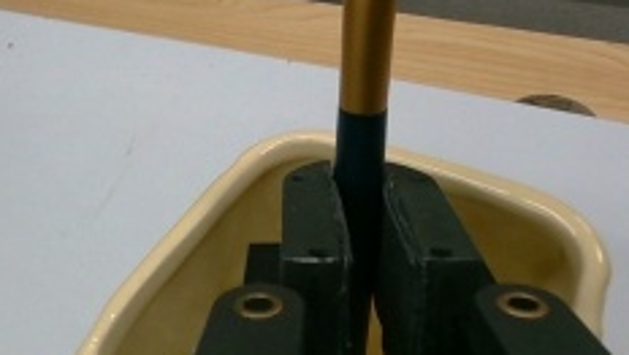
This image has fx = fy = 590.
1. In the actual world, the spot at (551, 220) is how far from the spot at (437, 90)? Roughly is fine.
About 20 centimeters.
2. How much distance separates the camera from the cup at (540, 223)? Roughly is fine.
About 12 centimeters.
3. Between the spot at (323, 250) and the cup at (540, 223), how far is it? Roughly is fine.
About 6 centimeters.
4. Distance, the spot at (52, 239) to the spot at (486, 196)? Roughly is fine.
About 22 centimeters.
